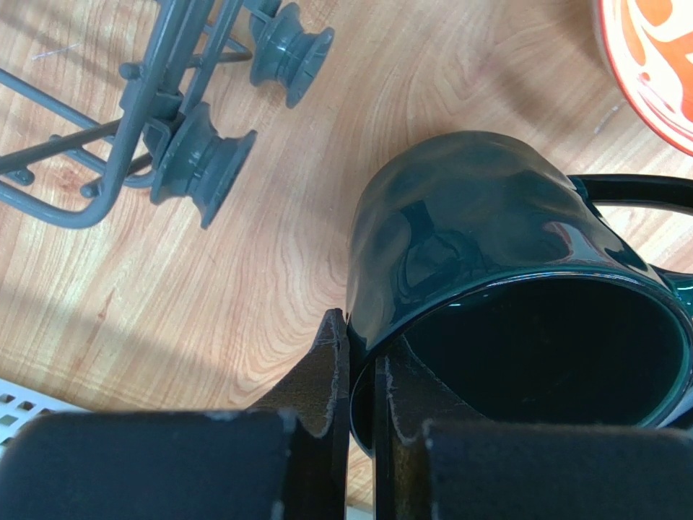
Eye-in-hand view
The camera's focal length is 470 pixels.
(1) I need the actual distance from the dark teal mug seen at (474,228) to pixel (635,121), not the on-screen one. [m] Tell me briefly.
Solution: Roughly 0.121 m.
(2) I need the actual distance from pixel (58,174) to pixel (309,140), not the on-screen one. [m] Tell me briefly.
Solution: Roughly 0.114 m.
(3) I need the actual distance from pixel (219,354) to pixel (542,388), not the on-screen one. [m] Tell me briefly.
Solution: Roughly 0.164 m.
